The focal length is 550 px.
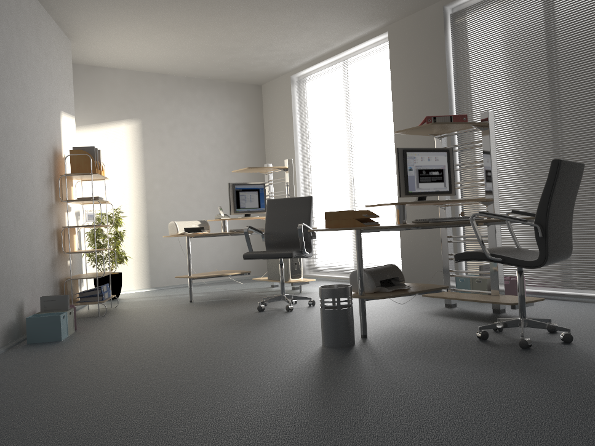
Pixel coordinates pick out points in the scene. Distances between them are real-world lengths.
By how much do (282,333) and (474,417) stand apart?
198 cm

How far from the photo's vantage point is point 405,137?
6.09m

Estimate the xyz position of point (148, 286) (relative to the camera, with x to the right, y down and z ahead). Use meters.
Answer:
(-2.02, 0.87, 7.40)

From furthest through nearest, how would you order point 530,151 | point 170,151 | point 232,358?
point 170,151
point 530,151
point 232,358

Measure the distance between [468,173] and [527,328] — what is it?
7.40 ft

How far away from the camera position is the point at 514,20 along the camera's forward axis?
4999 mm

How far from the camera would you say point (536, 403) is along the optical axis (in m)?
2.19

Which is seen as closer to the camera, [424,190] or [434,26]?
[424,190]

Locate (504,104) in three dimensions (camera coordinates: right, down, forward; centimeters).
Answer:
(195, -111, 513)

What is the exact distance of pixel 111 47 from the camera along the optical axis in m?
6.42

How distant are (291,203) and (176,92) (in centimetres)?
330

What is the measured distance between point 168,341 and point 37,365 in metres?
0.85

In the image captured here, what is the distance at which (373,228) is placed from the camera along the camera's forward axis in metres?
3.45

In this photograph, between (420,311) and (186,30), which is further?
(186,30)

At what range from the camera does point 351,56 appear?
22.9ft

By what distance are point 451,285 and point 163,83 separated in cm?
503

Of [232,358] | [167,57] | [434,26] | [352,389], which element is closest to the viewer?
[352,389]

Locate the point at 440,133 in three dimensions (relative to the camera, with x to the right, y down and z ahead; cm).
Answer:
(118, -74, 449)

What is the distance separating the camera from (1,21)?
13.6ft

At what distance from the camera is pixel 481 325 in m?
3.81

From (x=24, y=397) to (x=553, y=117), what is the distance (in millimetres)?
4479

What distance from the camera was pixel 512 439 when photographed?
1.85m
